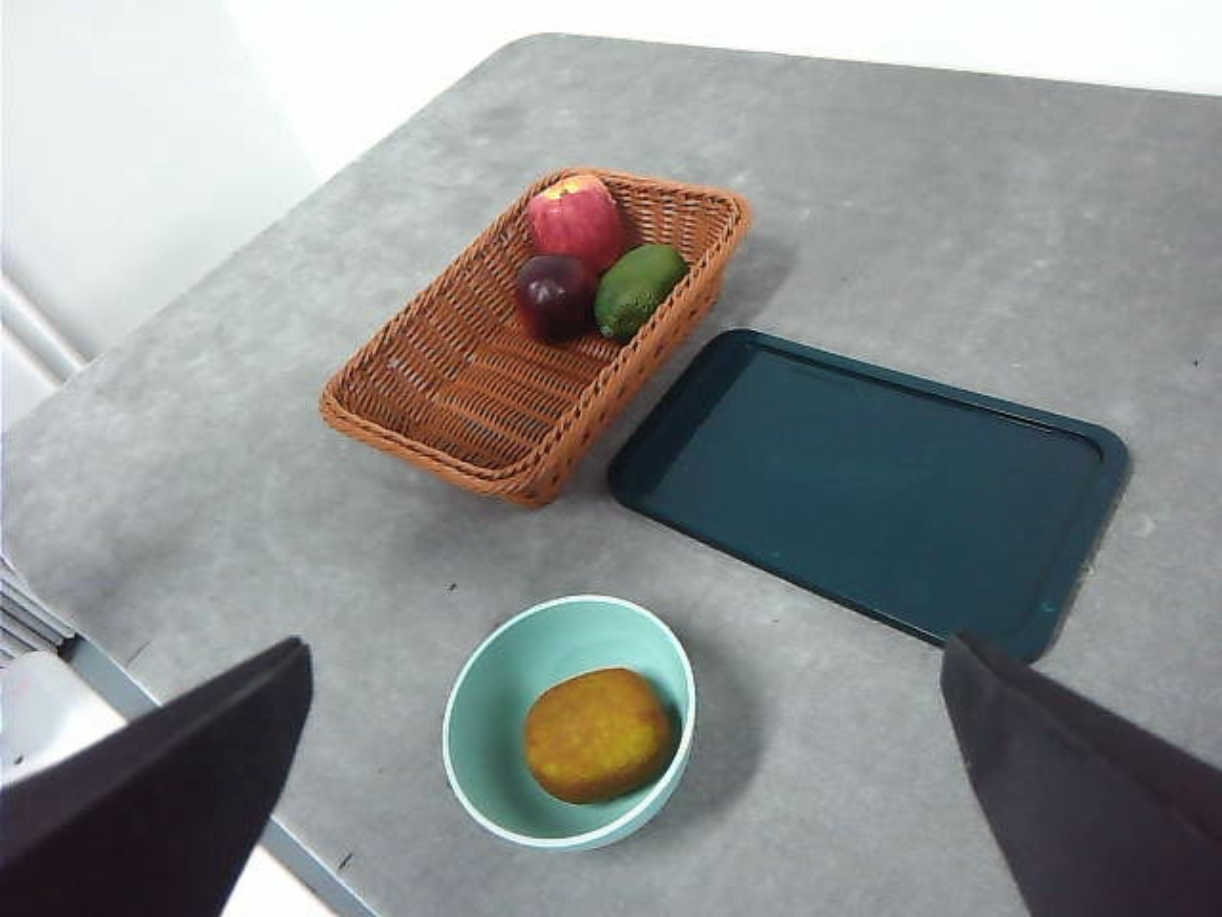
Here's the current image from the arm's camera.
> Could you tell me the width of the yellowish fruit (centimetres)? Digits only.
6.8
> Need to know how long the plate is before moving on. I need it in centimetres. Digits only.
26.7
> Who's farther from the camera here, the woven wicker basket or the yellowish fruit?
woven wicker basket
> Which sits further from the lens, the plate or the matte grey desk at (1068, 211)?
matte grey desk
